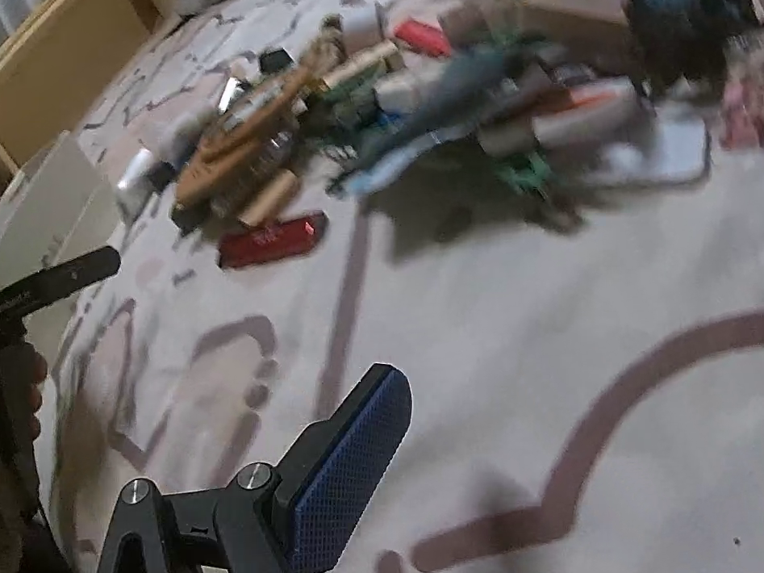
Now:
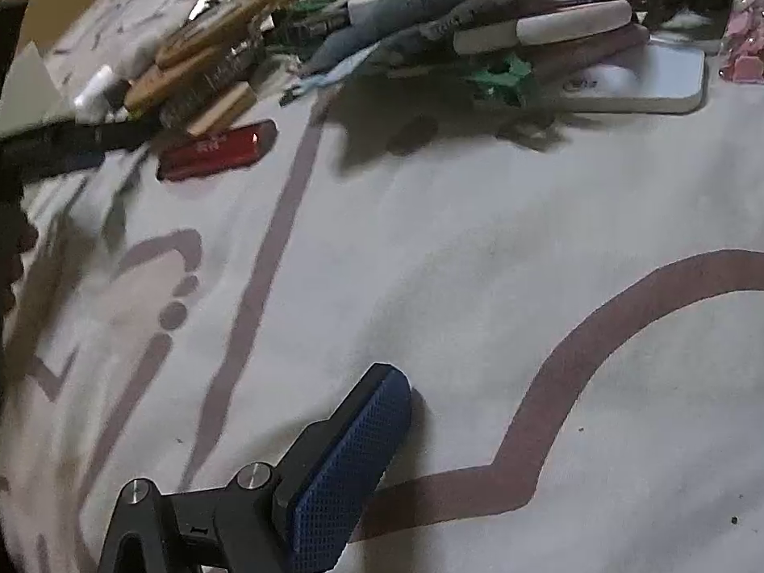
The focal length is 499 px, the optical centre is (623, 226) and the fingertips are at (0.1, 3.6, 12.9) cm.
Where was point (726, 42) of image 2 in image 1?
[723, 112]
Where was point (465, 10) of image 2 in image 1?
[486, 114]
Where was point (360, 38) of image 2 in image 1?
[396, 138]
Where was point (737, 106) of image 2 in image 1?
[736, 173]
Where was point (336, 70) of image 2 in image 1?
[377, 171]
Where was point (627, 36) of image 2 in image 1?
[633, 119]
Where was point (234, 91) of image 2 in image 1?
[280, 180]
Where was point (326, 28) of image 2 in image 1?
[360, 119]
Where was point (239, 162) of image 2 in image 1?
[296, 251]
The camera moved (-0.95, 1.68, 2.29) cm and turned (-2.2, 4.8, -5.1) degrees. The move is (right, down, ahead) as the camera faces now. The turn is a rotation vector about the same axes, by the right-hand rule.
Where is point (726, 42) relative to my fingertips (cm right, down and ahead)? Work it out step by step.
Match in image 1: (723, 112)
Lens distortion: too large to triangulate
Depth ≈ 17.3 cm
Right of the camera ≈ 3.8 cm
Down from the camera ≈ -6.8 cm
From the fingertips = (right, down, depth) − fingertips = (3.8, -6.8, 17.3) − (0.1, 3.6, 12.9) = (3.7, -10.4, 4.4) cm
Would the fingertips close on that exact spot? no
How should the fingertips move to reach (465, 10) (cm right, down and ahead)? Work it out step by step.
Match in image 1: (486, 114)
Lens distortion: too large to triangulate
Depth ≈ 14.4 cm
Right of the camera ≈ -5.1 cm
Down from the camera ≈ -7.0 cm
From the fingertips = (right, down, depth) − fingertips = (-5.1, -7.0, 14.4) − (0.1, 3.6, 12.9) = (-5.2, -10.6, 1.5) cm
Would the fingertips close on that exact spot? no
